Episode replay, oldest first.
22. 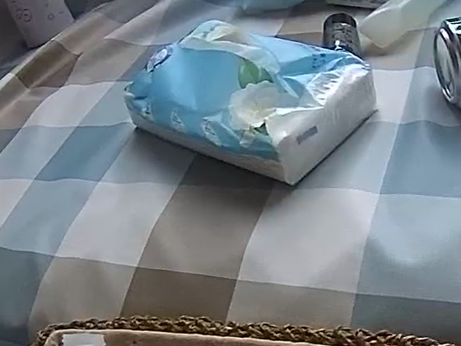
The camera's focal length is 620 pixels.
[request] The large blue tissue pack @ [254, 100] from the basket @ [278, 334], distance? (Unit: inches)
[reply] 5.4
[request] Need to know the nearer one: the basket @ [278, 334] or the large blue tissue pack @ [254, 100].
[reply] basket
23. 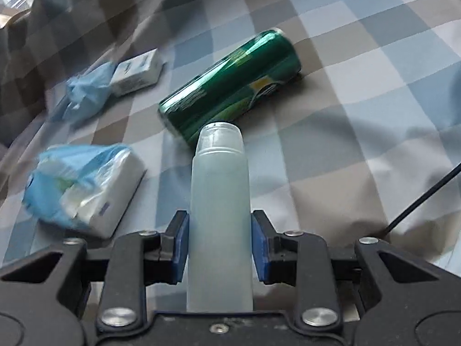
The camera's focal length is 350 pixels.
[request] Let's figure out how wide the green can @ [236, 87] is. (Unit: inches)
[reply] 2.1
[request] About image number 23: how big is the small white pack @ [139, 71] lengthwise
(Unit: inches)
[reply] 3.2
